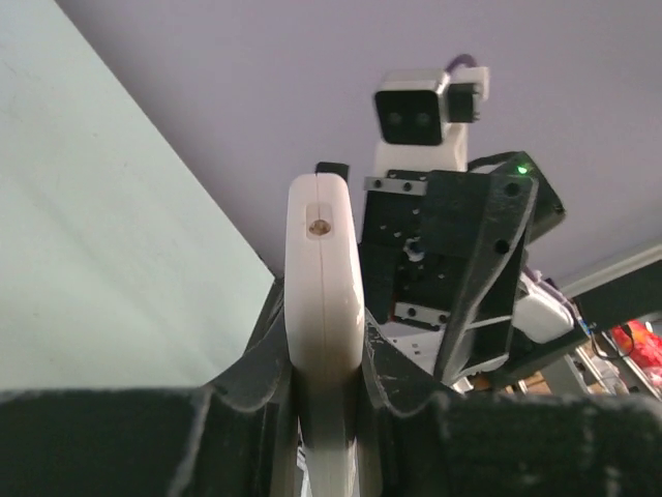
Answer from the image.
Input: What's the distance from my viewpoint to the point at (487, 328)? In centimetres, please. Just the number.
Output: 22.9
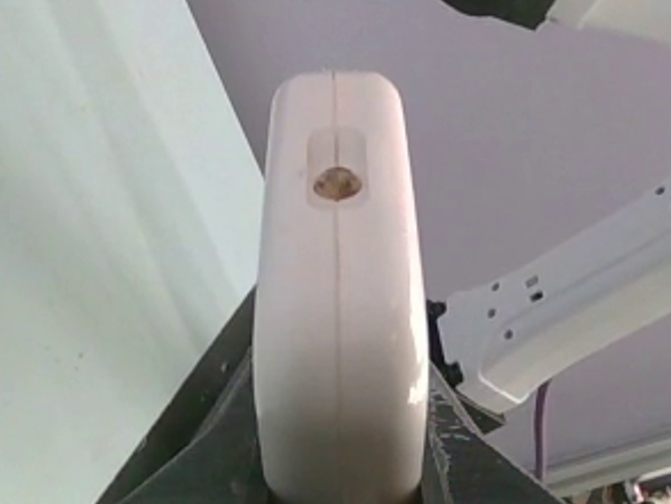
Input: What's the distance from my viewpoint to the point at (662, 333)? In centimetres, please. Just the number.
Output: 87.5
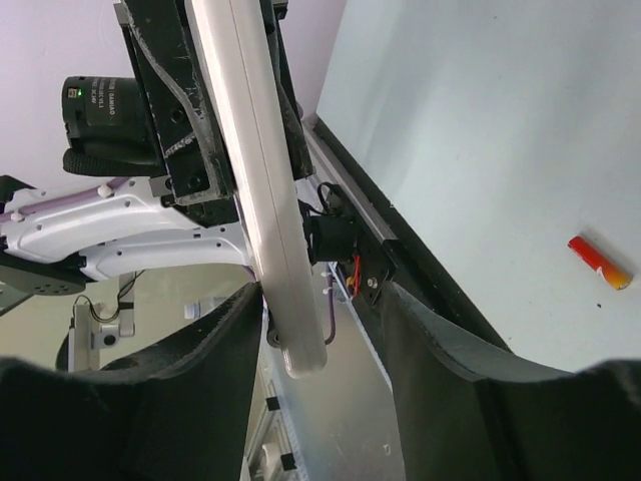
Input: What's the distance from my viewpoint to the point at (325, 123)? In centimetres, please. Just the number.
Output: 66.8
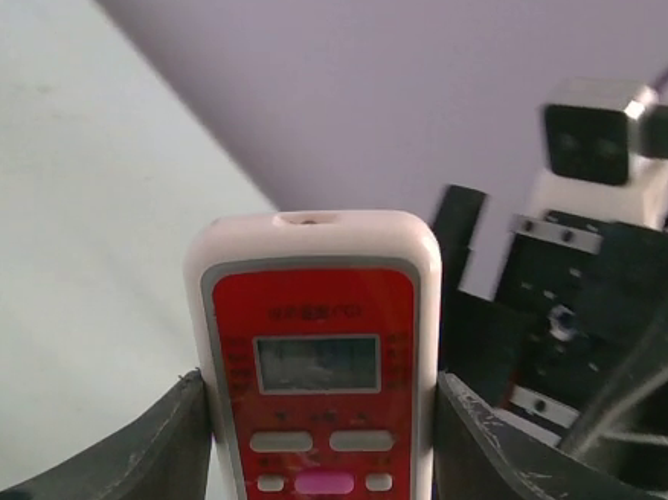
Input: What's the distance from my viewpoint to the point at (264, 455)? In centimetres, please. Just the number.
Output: 14.2
